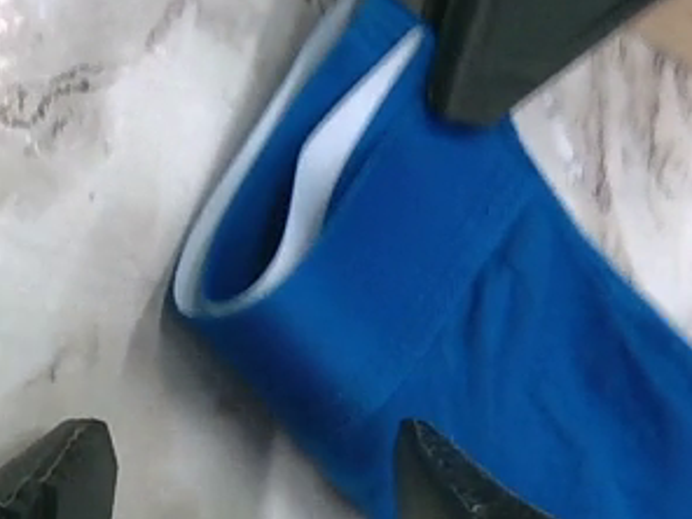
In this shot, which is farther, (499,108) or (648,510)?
(648,510)

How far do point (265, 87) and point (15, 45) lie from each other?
0.051 meters

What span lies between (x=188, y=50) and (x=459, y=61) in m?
0.051

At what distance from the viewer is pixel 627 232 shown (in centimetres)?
25.4

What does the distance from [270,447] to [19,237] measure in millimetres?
61

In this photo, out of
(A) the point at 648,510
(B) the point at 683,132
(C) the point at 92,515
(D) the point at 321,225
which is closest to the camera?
(C) the point at 92,515

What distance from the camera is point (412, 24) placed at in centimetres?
17.7

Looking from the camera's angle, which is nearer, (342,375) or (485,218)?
(342,375)

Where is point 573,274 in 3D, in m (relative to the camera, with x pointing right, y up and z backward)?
(0.048, -0.003, -0.198)

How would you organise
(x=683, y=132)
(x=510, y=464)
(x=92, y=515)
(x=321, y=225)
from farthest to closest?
(x=683, y=132)
(x=510, y=464)
(x=321, y=225)
(x=92, y=515)

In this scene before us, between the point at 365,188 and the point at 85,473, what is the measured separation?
70mm

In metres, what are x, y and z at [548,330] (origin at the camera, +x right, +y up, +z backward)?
(0.042, -0.015, -0.194)

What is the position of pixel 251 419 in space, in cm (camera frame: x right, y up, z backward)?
(-1.8, -3.0, -17.1)

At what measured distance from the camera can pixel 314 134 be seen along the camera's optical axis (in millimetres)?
167

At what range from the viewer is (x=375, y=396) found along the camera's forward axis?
0.506 ft

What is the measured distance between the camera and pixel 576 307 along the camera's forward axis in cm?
19.9

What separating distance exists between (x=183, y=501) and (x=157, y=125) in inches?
2.71

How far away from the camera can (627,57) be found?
26.7cm

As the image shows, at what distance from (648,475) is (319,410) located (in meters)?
0.099

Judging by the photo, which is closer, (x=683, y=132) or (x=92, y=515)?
(x=92, y=515)

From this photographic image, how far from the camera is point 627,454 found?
0.211m

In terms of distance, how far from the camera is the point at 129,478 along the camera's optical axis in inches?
6.05

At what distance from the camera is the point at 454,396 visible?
0.577 feet
